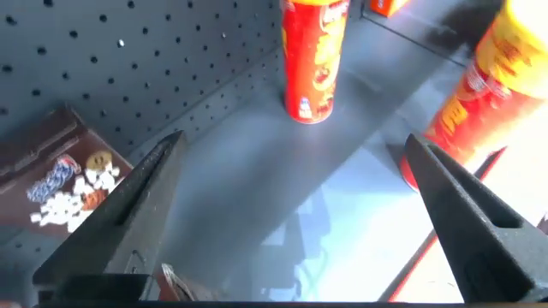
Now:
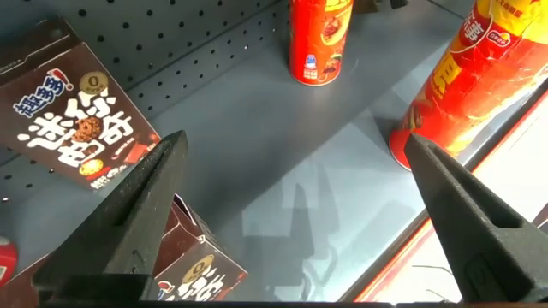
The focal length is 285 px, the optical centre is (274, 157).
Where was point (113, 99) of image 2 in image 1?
[117, 171]
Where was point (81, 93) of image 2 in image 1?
[88, 172]
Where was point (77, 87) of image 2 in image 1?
[84, 167]
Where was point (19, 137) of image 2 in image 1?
[32, 219]
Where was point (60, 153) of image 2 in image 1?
[69, 226]
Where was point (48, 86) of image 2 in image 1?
[58, 173]
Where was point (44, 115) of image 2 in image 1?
[55, 196]
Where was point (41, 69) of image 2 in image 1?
[53, 160]
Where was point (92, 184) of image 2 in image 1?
hidden
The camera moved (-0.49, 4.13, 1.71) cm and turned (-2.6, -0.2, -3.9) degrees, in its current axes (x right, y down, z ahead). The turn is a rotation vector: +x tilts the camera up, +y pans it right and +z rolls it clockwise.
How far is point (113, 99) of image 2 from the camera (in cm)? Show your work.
Match in image 1: (117, 171)
Lens distortion: small
Corrected for the turn = (117, 171) rotated by (2.6, 0.2, 3.9) degrees = (118, 147)
Parallax in y = 147 − 99 = 48 px
Pixels from centre = 147 − 157 = -10 px
Depth = (focal length × move down − pixels from centre × move ahead) ÷ parallax = (285 × 4.13 − (-10) × 1.71) ÷ 48 = (1177.05 − (-17.1)) ÷ 48 = 1194.15 ÷ 48 = 24.9 cm
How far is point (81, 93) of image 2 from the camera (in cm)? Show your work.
Match in image 1: (88, 172)
Lens distortion: small
Corrected for the turn = (88, 172) rotated by (2.6, 0.2, 3.9) degrees = (89, 146)
Parallax in y = 146 − 93 = 53 px
Pixels from centre = 146 − 157 = -11 px
Depth = (focal length × move down − pixels from centre × move ahead) ÷ parallax = (285 × 4.13 − (-11) × 1.71) ÷ 53 = (1177.05 − (-18.81)) ÷ 53 = 1195.86 ÷ 53 = 22.6 cm
